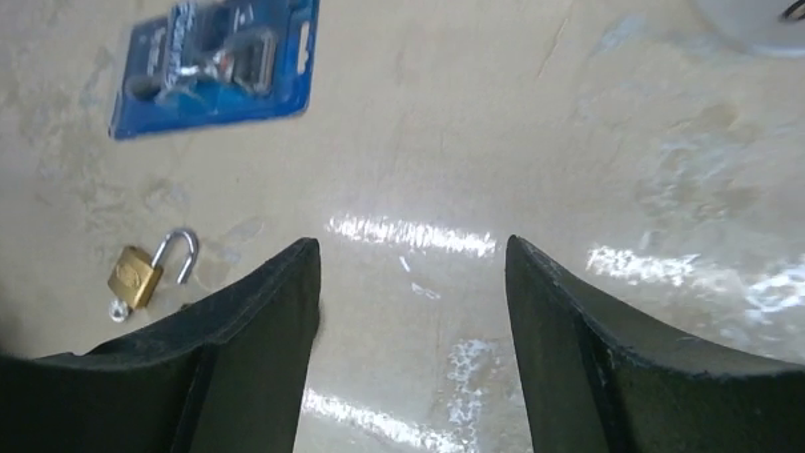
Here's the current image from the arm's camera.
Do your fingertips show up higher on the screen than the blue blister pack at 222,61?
No
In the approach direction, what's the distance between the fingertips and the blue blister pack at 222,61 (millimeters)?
214 millimeters
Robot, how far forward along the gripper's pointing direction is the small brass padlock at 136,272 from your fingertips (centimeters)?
10.3 centimeters
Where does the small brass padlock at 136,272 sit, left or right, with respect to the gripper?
Left
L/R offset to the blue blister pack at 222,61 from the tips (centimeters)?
Left by 13.1 centimeters
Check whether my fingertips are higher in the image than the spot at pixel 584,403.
Yes
